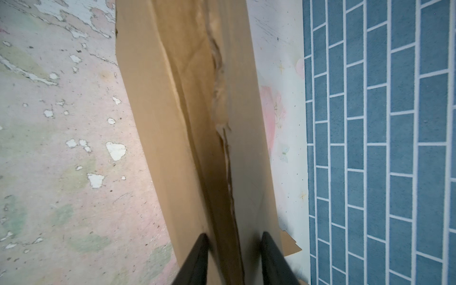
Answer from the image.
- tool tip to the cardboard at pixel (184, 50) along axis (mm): 17
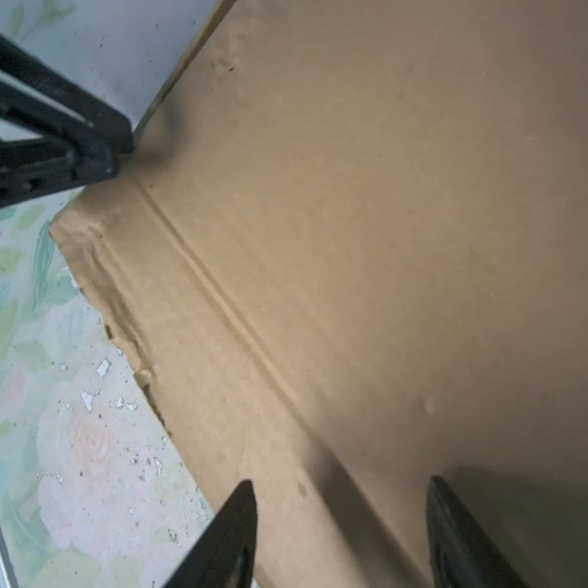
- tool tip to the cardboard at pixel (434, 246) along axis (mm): 44
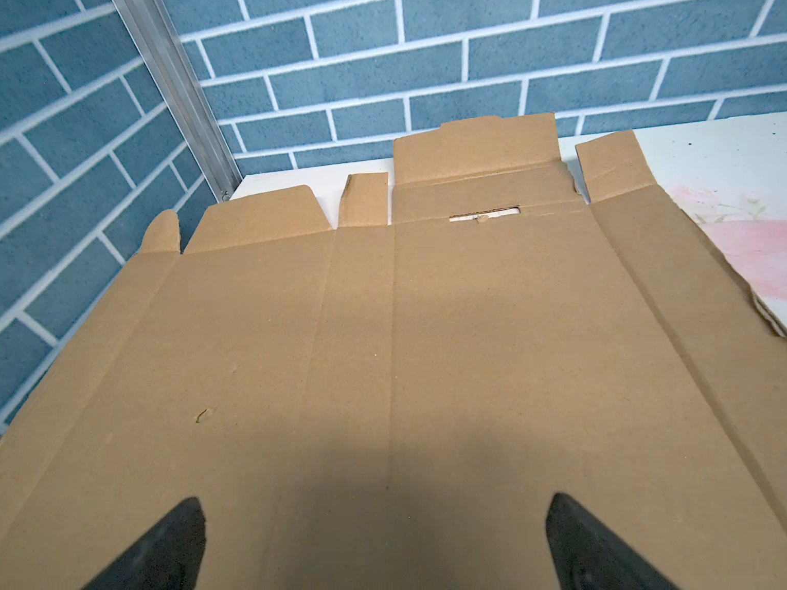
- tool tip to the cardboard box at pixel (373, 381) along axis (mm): 110
